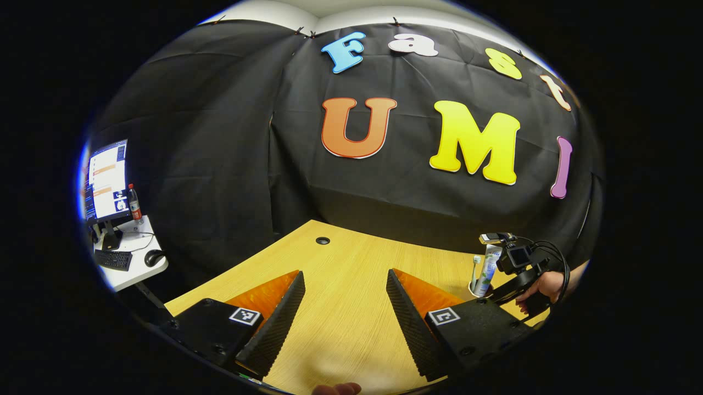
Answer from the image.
[INFO] the spot at [365, 149] z-depth (millimetres): 619
[INFO] measured distance the spot at [280, 258] to the spot at [480, 153] (millimetres): 758
[INFO] closest between the spot at [280, 258] and the spot at [362, 203]: spot at [280, 258]
[INFO] the spot at [339, 274] distance from viewpoint (millimetres): 435
[INFO] distance camera to the spot at [318, 84] (millimetres): 603
[INFO] depth at the spot at [481, 214] (millimetres): 521
